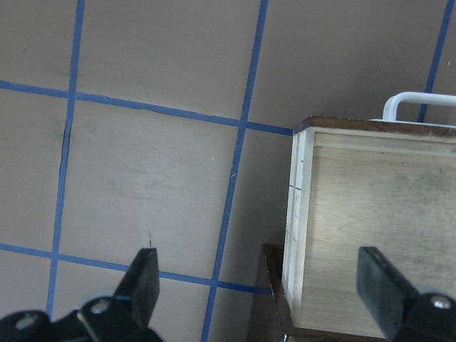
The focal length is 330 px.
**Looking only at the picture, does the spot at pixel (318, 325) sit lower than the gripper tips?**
yes

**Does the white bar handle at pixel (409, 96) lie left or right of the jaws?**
right

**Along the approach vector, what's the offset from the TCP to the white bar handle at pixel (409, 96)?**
22.3 cm

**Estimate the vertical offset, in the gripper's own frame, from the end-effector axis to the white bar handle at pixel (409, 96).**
up: 7.5 cm

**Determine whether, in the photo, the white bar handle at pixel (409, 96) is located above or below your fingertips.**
above

